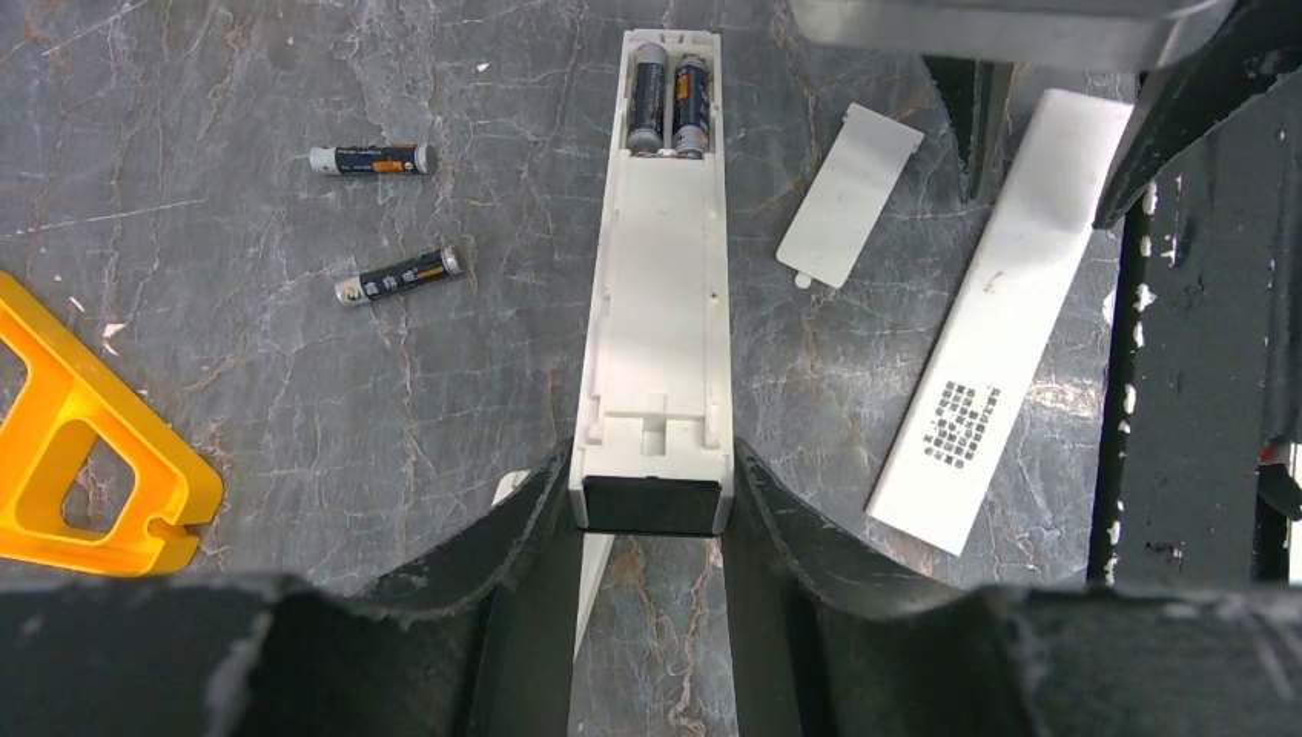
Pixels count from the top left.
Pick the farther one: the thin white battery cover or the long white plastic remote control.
thin white battery cover
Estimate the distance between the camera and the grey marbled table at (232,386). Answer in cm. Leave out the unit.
22.4
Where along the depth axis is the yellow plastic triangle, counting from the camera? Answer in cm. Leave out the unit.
21.9
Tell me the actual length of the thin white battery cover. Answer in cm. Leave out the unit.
6.5
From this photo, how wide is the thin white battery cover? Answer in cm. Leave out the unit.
2.4
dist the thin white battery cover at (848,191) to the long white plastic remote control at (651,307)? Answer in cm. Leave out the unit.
11.0
